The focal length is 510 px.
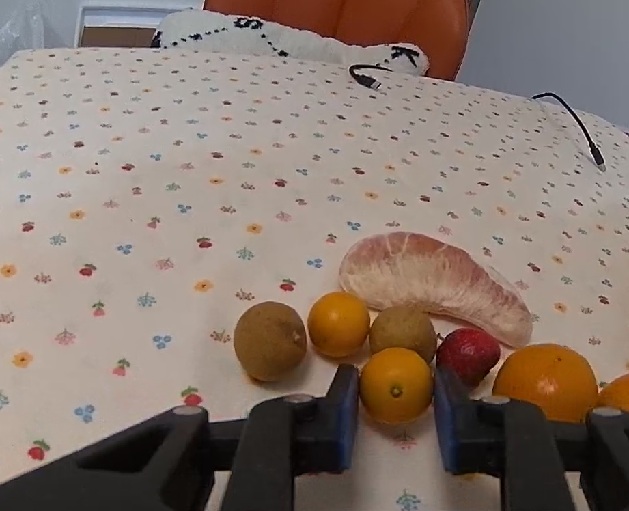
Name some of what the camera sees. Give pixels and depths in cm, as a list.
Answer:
- floral-cloth worktop (132, 184): 25.7 cm
- strawberry (468, 352): 17.4 cm
- pomelo segment (440, 283): 21.4 cm

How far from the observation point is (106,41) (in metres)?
1.39

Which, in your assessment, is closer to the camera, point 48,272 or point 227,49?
point 48,272

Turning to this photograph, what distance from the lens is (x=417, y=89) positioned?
0.48 meters

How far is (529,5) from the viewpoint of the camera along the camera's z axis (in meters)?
1.36

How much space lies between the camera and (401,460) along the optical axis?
0.16 metres

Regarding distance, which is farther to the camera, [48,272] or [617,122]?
[617,122]

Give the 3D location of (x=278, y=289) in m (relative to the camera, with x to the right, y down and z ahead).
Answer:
(-0.015, 0.014, 0.214)

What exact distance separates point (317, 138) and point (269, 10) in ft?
2.06

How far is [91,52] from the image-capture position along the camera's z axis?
41.8cm

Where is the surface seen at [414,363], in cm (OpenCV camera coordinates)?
(2.9, 3.2, 14.6)

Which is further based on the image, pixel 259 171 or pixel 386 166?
pixel 386 166

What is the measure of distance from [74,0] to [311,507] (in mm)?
1691

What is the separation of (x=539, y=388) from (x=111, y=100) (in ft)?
1.08

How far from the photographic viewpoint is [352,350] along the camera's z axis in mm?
179

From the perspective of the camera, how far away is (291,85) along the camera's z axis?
0.42 m

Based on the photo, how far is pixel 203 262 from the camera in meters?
0.22

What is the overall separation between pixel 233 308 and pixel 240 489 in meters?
0.13
